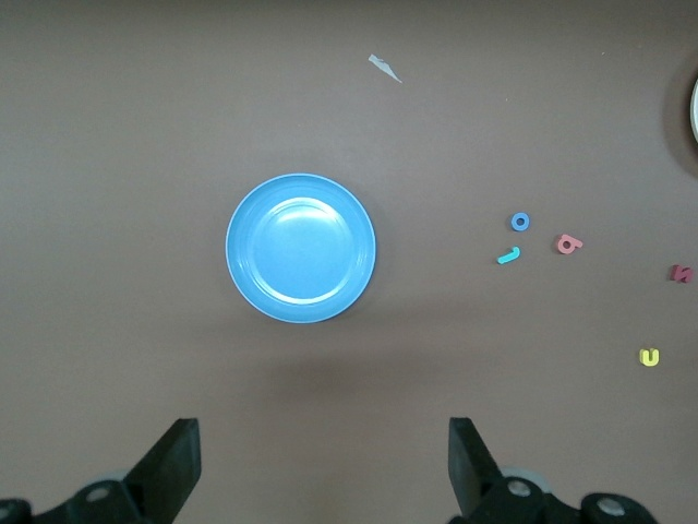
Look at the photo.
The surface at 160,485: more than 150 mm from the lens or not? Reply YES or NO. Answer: NO
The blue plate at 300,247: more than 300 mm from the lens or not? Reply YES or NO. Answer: YES
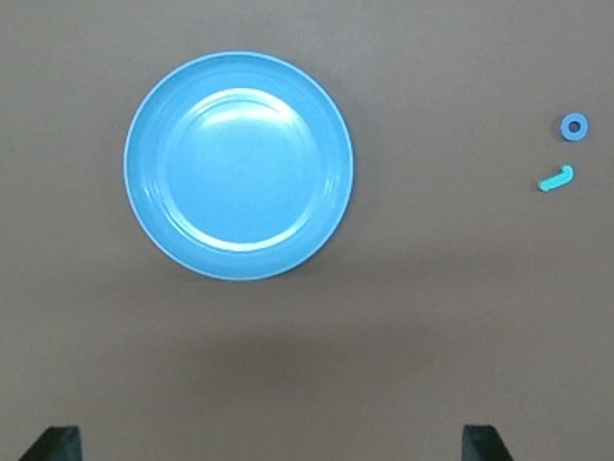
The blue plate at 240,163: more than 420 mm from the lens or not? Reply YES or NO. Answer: YES
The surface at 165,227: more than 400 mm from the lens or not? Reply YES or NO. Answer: YES
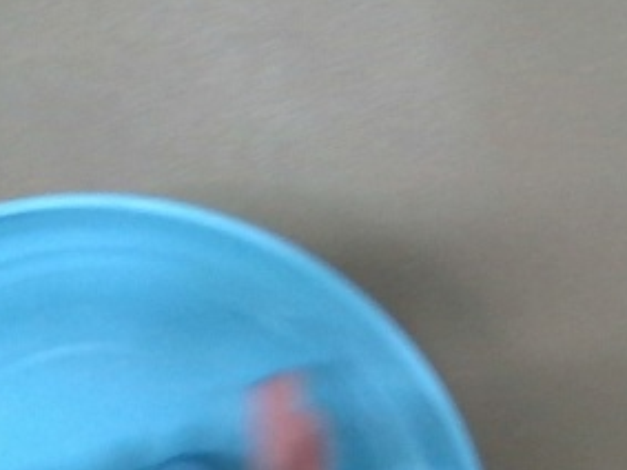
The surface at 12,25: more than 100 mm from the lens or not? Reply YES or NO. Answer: YES
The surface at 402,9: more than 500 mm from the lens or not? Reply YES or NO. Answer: NO
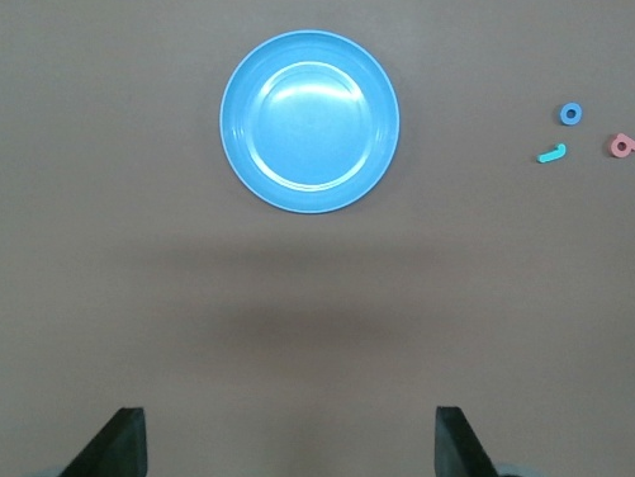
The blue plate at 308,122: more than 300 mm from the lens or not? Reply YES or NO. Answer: YES
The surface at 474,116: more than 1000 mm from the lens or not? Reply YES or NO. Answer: NO
